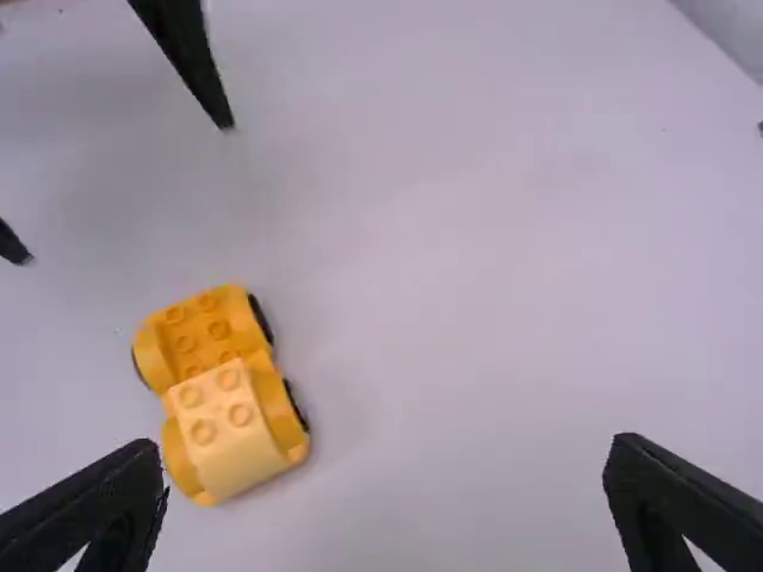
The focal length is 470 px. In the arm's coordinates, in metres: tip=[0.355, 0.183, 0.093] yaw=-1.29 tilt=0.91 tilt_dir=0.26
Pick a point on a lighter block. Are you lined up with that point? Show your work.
Lighter block: pixel (228, 422)
Spot straight below the gripper: (383, 495)
Offset right in the image: about -0.062 m
Offset up in the image: about 0.026 m
Image right, in the arm's axes = (cos(yaw), sin(yaw)) = (cos(-1.29), sin(-1.29)) = (0.277, -0.961)
Image up, in the arm's axes = (-sin(yaw), cos(yaw)) = (0.961, 0.277)
Move = offset right * image right + offset up * image up = -0.062 * (0.277, -0.961) + 0.026 * (0.961, 0.277) = (0.008, 0.067) m
Goal = tip + move = (0.355, 0.183) + (0.008, 0.067) = (0.363, 0.250) m
Length of the move = sqrt(0.008^2 + 0.067^2) = 0.067 m
Lined up (within 0.02 m)? 0.067 >= 0.02, so no
